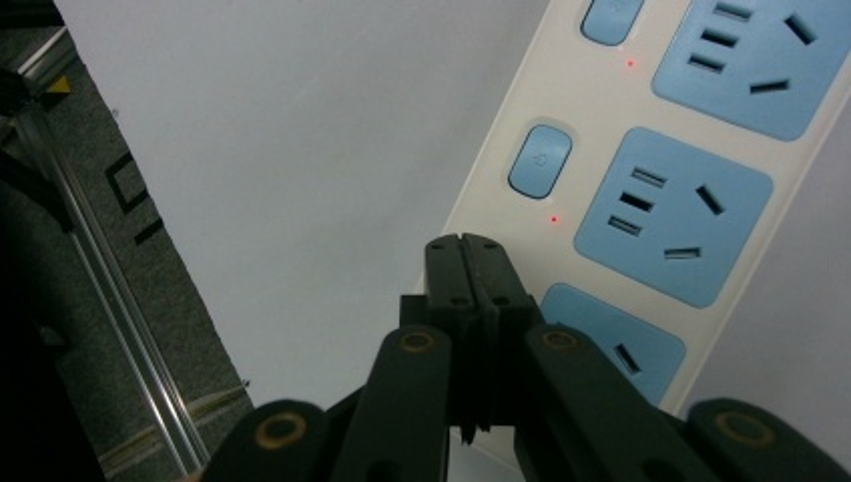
1. Would the power strip have to move rightward in the picture to reach its centre? Format: JSON
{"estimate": "no"}
2. Which edge of the photo, right or left, is the power strip nearer to? Format: JSON
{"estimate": "right"}
